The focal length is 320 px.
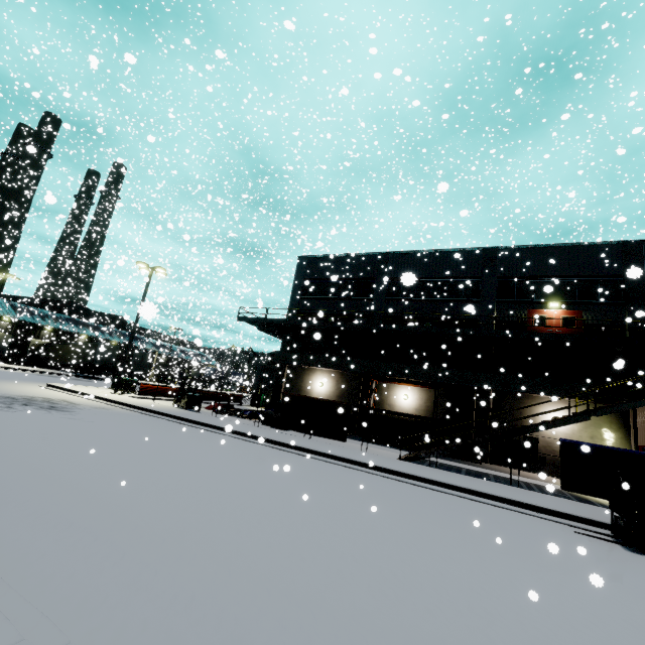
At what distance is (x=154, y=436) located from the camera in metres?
12.3

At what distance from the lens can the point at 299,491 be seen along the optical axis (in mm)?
8516

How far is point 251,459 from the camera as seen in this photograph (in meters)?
11.3

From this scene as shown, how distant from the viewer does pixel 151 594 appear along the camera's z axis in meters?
3.68

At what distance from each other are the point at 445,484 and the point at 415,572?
7055 millimetres

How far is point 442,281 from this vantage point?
2503cm

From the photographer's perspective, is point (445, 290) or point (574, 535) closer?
point (574, 535)

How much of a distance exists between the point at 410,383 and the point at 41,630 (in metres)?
21.0

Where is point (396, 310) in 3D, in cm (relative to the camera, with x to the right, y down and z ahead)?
(593, -93, 2580)

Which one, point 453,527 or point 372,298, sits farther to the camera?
point 372,298

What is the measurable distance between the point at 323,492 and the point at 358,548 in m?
3.18

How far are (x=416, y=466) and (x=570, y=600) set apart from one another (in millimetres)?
9013

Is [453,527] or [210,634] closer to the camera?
[210,634]

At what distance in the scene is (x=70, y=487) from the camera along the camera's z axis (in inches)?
248

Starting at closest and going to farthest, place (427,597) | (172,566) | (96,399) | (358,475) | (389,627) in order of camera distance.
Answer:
(389,627) < (172,566) < (427,597) < (358,475) < (96,399)

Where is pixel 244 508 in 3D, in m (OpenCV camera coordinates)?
(-1.62, 3.85, 6.68)

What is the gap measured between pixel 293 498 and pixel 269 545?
266 cm

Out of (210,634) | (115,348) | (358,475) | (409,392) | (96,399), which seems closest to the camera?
(210,634)

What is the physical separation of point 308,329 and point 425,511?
2056 cm

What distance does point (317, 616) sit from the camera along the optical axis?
3764 mm

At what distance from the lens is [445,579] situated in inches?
201

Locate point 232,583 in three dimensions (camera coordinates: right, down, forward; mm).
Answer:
(-1152, 3326, 4117)

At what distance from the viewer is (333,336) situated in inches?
1083
